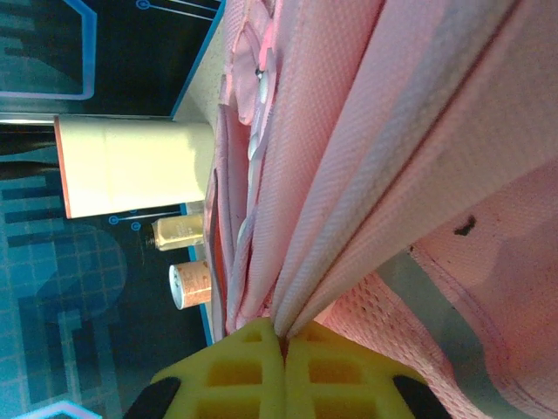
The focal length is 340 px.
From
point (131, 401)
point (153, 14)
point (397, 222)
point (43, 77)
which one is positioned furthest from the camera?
point (131, 401)

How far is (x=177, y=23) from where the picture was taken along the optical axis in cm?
48.7

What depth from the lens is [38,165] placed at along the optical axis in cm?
43.8

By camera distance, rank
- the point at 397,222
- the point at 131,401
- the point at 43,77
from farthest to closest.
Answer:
the point at 131,401 > the point at 43,77 > the point at 397,222

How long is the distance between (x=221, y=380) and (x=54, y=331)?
0.670m

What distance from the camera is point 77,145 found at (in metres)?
0.416

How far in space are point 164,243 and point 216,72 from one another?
264mm

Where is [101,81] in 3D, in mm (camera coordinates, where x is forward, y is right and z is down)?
(580, -307, -225)

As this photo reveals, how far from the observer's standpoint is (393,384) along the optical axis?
0.060 metres

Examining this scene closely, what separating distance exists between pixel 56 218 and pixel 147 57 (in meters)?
0.343

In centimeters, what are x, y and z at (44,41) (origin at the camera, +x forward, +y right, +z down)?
(47.3, -33.0, -24.0)

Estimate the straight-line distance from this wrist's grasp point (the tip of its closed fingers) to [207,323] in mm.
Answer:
625

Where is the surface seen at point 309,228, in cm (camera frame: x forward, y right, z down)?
(7.8, 0.7, 0.3)

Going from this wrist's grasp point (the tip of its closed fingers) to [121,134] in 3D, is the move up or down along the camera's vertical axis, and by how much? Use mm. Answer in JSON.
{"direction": "up", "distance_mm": 137}

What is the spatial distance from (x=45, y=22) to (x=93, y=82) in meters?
0.139

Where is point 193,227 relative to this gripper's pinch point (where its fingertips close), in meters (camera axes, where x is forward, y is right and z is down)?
(0.454, -0.141, -0.012)

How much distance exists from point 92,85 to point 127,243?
0.298 metres

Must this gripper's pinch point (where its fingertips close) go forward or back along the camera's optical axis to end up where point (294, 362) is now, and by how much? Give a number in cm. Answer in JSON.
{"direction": "back", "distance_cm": 2.5}

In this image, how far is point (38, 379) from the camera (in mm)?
567

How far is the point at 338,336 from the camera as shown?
8.0cm

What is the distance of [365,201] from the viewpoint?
6.6 centimetres

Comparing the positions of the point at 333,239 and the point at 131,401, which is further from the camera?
the point at 131,401

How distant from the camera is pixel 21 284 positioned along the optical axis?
0.584 m

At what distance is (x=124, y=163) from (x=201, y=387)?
449mm

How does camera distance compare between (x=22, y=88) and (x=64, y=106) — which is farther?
(x=64, y=106)

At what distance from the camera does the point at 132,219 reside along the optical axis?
69.6 centimetres

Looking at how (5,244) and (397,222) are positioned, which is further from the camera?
(5,244)
